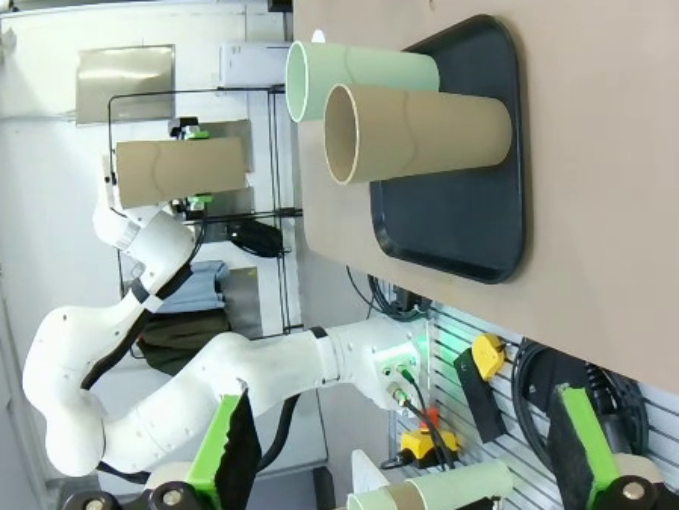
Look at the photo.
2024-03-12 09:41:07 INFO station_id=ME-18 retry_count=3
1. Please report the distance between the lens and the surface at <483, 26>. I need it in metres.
0.484 m
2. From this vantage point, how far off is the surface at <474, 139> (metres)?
0.465 m
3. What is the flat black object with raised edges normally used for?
It is a tray, normally used for holding or carrying items such as cups and dishes.
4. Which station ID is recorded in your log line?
The station ID recorded is ME-18.
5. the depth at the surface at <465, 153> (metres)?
0.470 m
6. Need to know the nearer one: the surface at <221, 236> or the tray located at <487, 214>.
The tray located at <487, 214>
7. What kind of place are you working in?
A robotics lab or workshop
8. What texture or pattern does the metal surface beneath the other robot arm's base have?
It has a pattern of parallel grooves or slots running across it.
